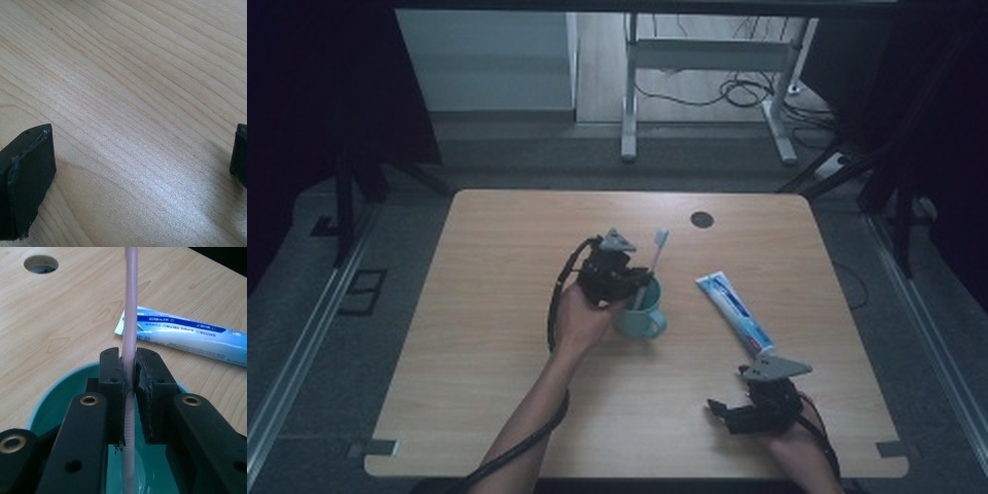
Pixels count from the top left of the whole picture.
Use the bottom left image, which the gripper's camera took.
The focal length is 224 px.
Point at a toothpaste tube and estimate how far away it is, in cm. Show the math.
Pixel: (208, 340)
Edges: (213, 358), (221, 328)
Span in pixels = sqrt((221 - 213)**2 + (358 - 328)**2) = 31 px
True span ~ 3.6 cm
Depth = focal length * true span / span in pixels = 224 * 3.6 / 31 = 26.0 cm
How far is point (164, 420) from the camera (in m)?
0.084
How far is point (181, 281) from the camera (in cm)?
35.4
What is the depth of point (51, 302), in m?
0.286
